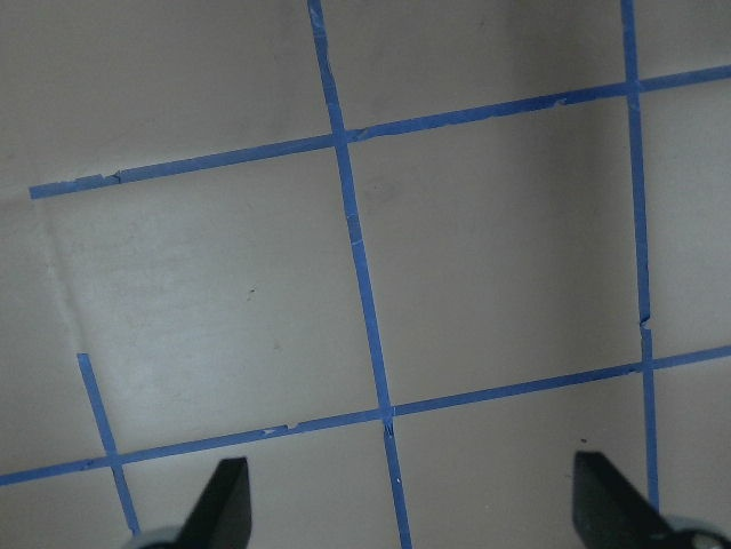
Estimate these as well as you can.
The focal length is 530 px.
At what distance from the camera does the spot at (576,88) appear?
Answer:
about 425 mm
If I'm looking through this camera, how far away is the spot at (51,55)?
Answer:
about 403 mm
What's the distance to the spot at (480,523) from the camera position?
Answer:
about 506 mm
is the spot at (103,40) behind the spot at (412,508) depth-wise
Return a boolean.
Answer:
false
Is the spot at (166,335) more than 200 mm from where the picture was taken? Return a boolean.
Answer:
true
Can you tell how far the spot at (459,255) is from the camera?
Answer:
about 450 mm
